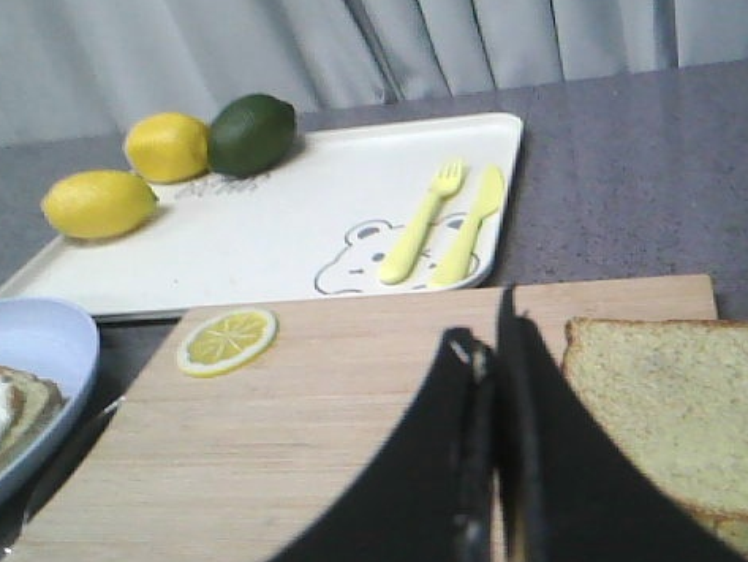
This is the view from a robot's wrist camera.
Q: Give the two-axis move, ignoring depth, that centers the gripper on the wooden cutting board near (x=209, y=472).
A. 14 cm left; 20 cm up B. 14 cm right; 20 cm down C. 14 cm left; 20 cm down D. 14 cm right; 20 cm up
A: C
Q: Along the gripper's pointing direction, how far is the fingertip plane from the wooden cutting board?
A. 45 cm B. 21 cm C. 10 cm
A: B
